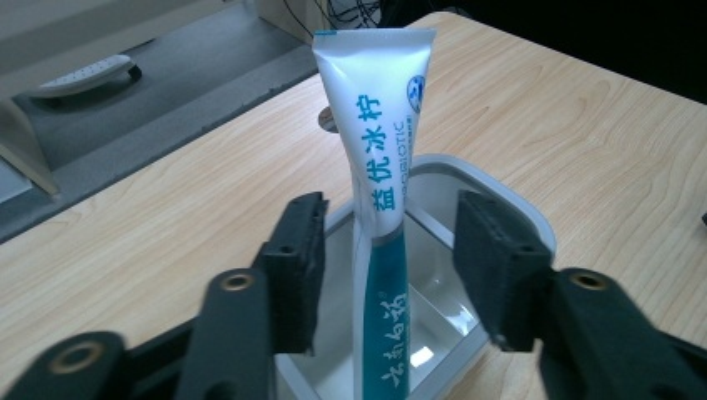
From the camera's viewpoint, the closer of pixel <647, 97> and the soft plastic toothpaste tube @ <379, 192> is the soft plastic toothpaste tube @ <379, 192>.
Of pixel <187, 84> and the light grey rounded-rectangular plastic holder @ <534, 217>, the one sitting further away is pixel <187, 84>.
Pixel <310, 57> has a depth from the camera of one hundred fifty-eight centimetres.
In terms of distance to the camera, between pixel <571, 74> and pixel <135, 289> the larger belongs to pixel <571, 74>.
